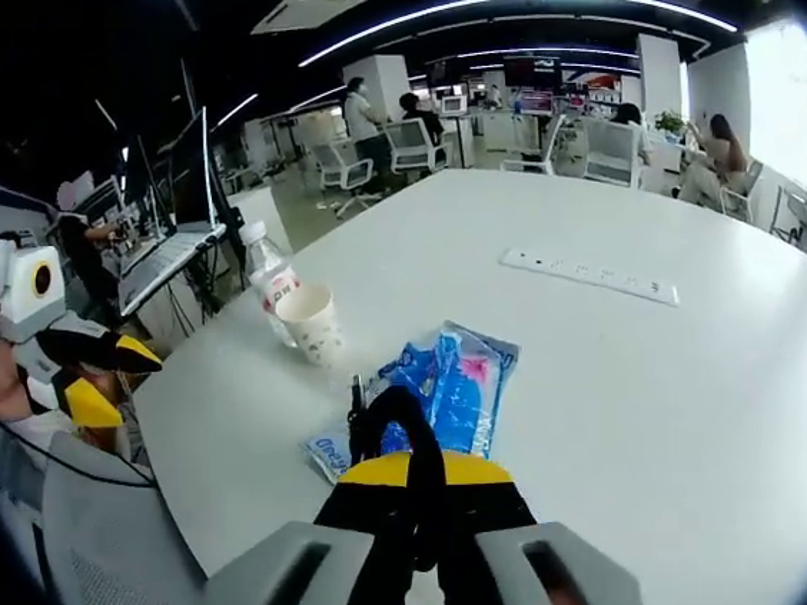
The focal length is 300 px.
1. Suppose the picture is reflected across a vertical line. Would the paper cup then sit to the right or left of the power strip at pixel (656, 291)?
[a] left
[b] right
[b] right
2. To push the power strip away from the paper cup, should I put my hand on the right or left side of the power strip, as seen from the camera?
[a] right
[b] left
[b] left
